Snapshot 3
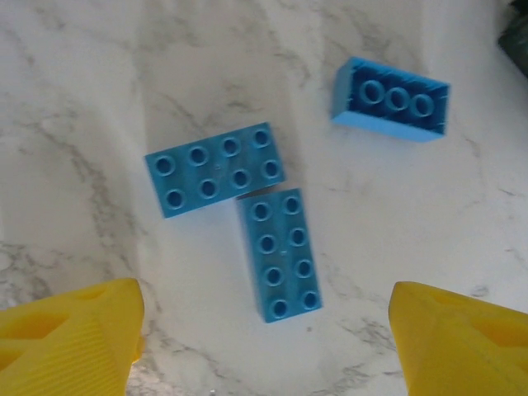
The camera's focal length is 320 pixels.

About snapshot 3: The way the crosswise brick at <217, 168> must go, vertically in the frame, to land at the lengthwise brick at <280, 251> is down.
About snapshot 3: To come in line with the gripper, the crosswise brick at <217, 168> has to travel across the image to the right.
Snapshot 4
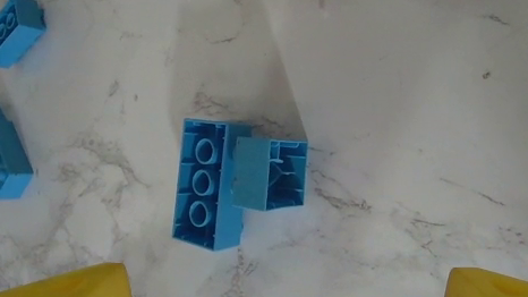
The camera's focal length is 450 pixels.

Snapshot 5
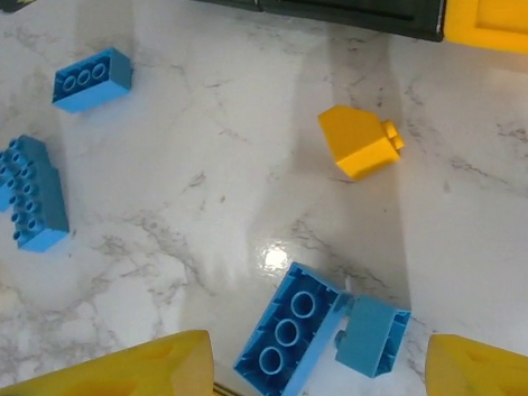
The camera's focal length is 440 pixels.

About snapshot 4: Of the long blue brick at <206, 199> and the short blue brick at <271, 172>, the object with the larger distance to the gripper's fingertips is the long blue brick.
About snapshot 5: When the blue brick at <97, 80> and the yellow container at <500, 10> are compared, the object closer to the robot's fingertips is the yellow container.
